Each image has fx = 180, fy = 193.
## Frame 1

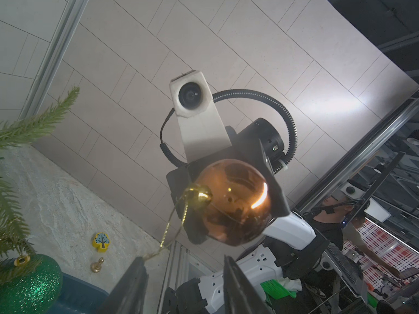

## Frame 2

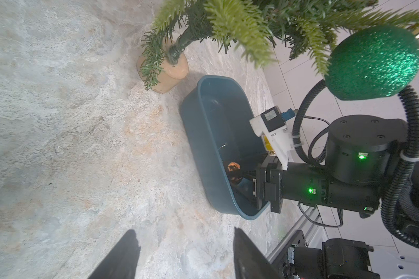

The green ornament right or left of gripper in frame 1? left
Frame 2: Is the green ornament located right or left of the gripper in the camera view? right
